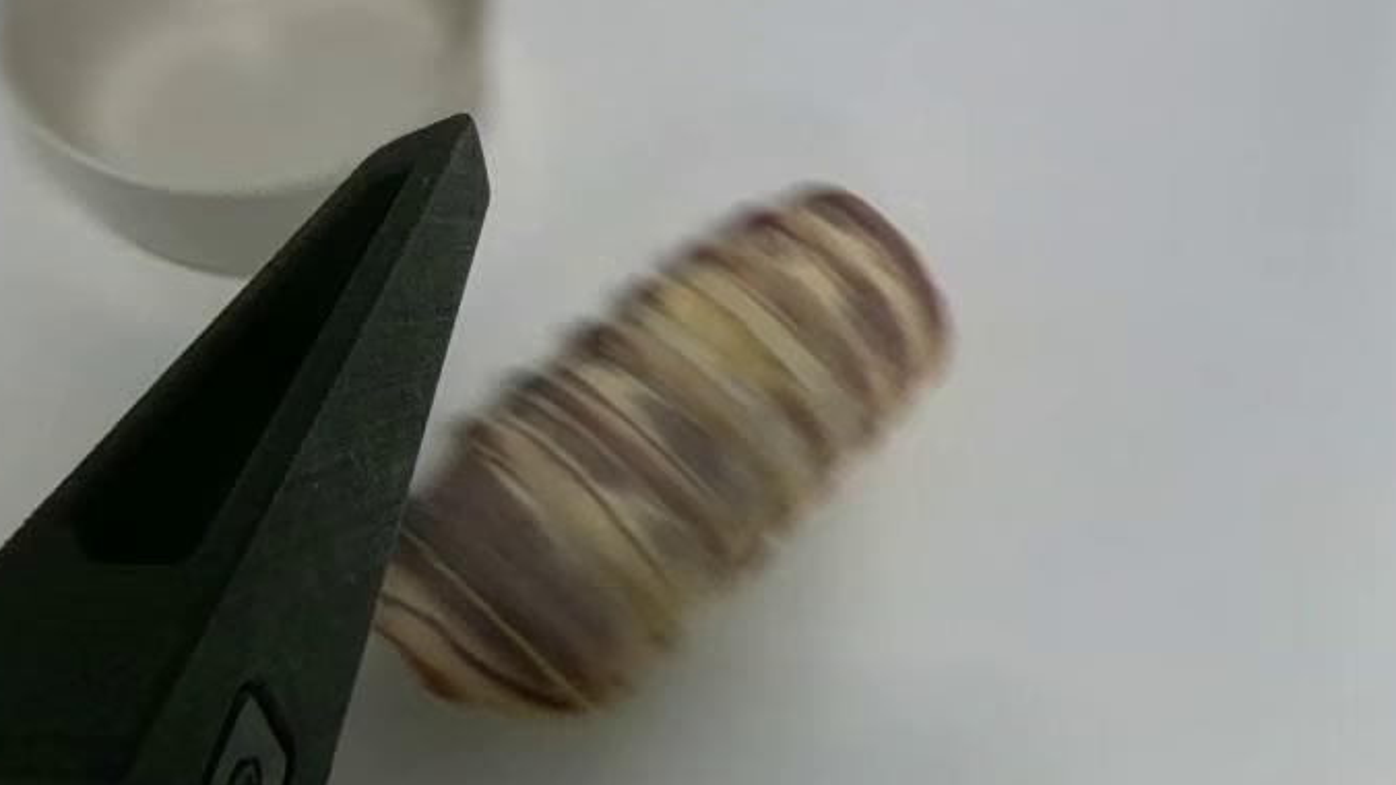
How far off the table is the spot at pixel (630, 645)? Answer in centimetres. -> 3.1
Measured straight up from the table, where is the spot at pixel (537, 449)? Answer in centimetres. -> 4.2
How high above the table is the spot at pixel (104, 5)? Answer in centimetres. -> 2.8
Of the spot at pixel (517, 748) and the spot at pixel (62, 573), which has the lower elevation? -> spot at pixel (517, 748)
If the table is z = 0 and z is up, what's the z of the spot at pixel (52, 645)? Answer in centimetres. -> 24.9
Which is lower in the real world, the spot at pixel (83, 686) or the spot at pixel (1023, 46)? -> spot at pixel (1023, 46)
